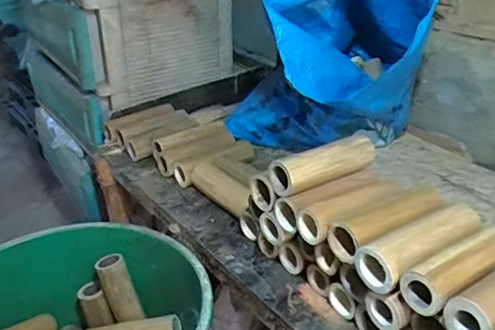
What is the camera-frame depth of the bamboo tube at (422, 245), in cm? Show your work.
Edge pixels: (362, 281), (468, 206)
Physical size across the line of sight ≈ 16.7 cm
Size in the image = √((468 - 362)² + (281 - 206)²) = 130 px
Focal length ≈ 500 px
Depth = focal length × physical size / size in the image = 500 × 16.7 / 130 = 64.2 cm
